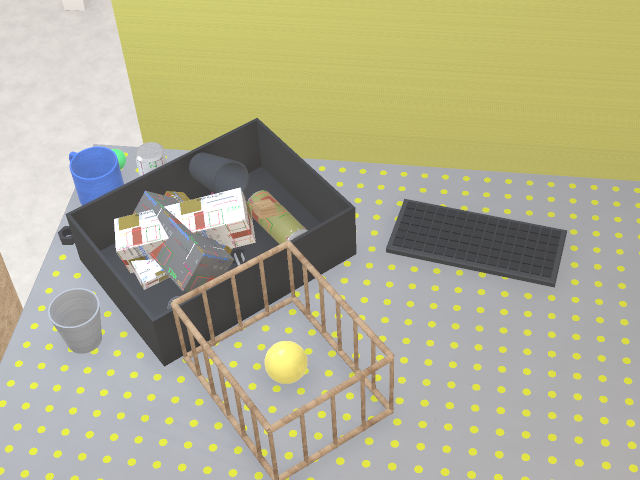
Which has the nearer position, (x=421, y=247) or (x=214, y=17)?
(x=421, y=247)

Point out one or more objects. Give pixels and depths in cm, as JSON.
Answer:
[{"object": "cup", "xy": [227, 175], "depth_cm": 189.3}, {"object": "mug", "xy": [95, 167], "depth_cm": 200.8}]

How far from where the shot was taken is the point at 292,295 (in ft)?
5.881

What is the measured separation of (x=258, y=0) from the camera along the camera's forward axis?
2.119 metres

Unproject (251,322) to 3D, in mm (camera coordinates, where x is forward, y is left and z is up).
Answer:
(1767, 116, -139)

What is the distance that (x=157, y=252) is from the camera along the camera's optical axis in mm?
1750

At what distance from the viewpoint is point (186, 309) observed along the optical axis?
1.670m

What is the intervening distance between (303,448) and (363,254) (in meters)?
0.441

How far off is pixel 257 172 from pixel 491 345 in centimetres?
58.8

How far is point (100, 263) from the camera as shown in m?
1.758

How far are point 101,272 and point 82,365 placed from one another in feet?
0.534

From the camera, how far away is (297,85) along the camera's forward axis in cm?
226.9

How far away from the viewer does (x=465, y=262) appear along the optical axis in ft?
6.008

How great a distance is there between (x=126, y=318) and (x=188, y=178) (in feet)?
0.972

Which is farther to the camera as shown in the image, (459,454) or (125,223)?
(125,223)

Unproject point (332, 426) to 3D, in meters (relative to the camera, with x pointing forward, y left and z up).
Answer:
(1.562, -0.019, -0.279)

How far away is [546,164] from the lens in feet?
7.653

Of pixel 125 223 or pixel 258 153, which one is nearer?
pixel 125 223
